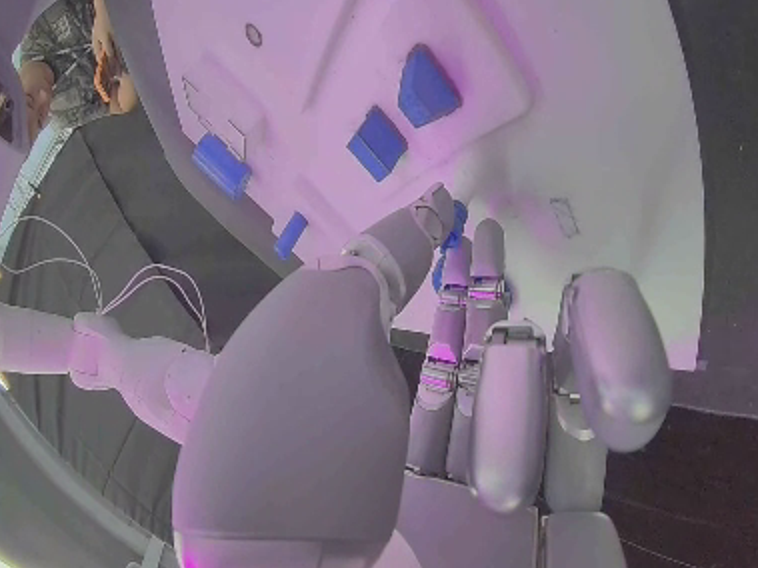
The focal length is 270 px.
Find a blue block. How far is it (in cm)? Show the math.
Location: (429, 95)
Edge pixels: (404, 64), (441, 116)
Apparent span = √((441 − 404)² + (116 − 64)²) = 64 px
Physical span ≈ 2.0 cm
Distance from the camera = focal length × physical span / apparent span = 270 × 2.0 / 64 = 8.4 cm
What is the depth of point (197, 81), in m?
0.14
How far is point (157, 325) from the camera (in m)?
1.03
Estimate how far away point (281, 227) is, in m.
0.33
